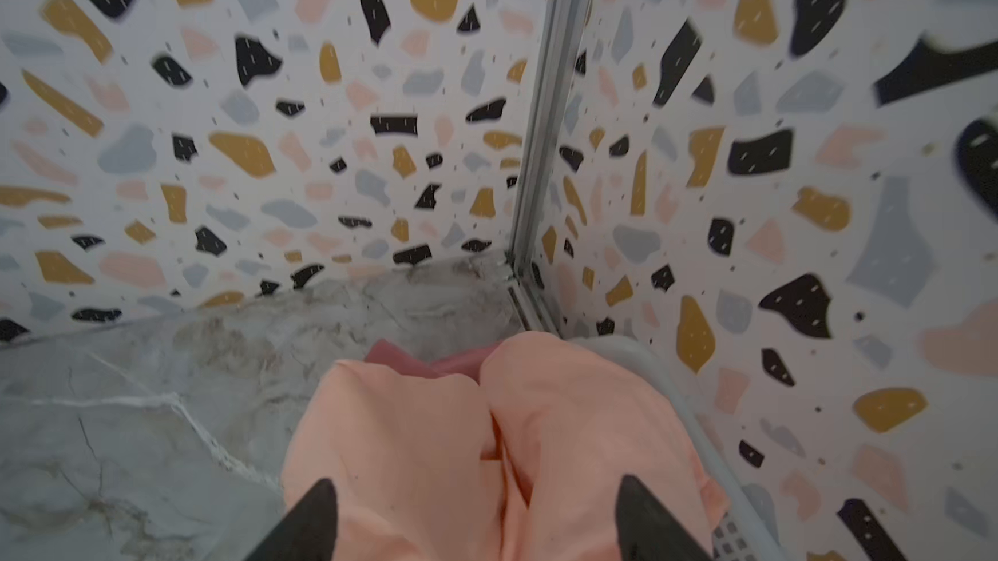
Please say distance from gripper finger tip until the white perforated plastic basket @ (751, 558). Approximately 32.6 cm.
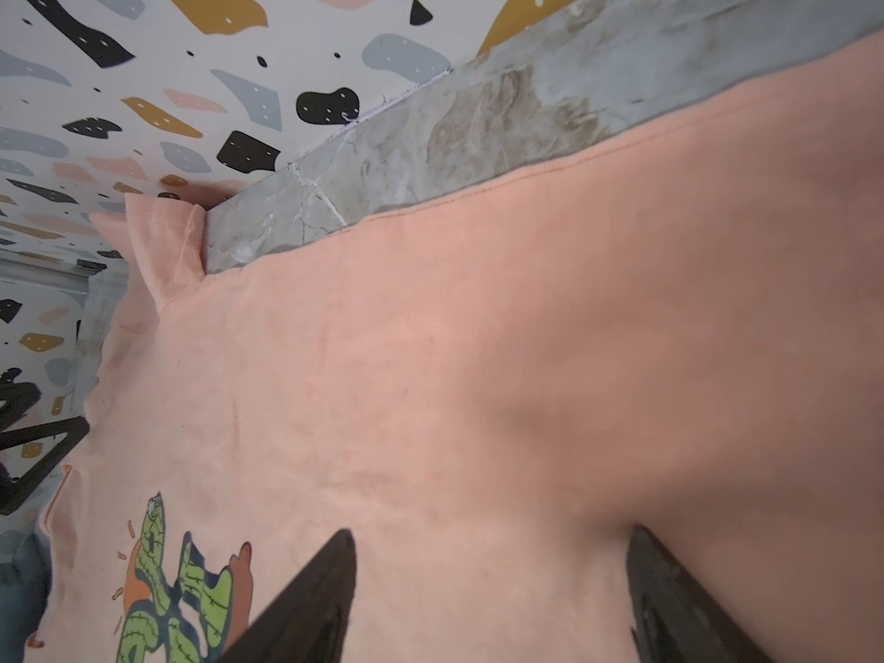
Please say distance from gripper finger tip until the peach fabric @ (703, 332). Approximately 7.5 cm.
